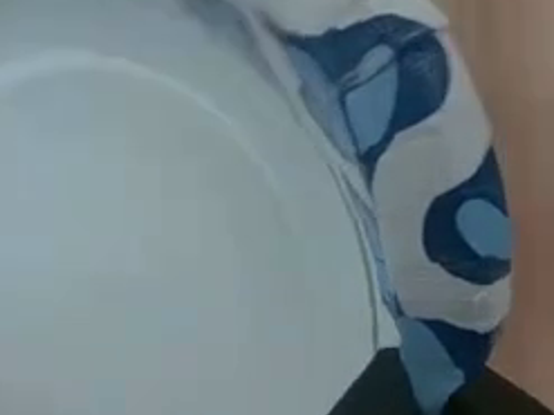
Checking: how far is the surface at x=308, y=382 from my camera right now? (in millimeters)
around 158mm
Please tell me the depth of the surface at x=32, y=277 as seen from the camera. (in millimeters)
around 175mm
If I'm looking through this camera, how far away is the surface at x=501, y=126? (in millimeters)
around 178mm
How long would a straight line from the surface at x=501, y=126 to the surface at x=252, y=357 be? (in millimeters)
around 83mm
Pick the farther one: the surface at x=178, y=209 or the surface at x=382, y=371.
the surface at x=178, y=209
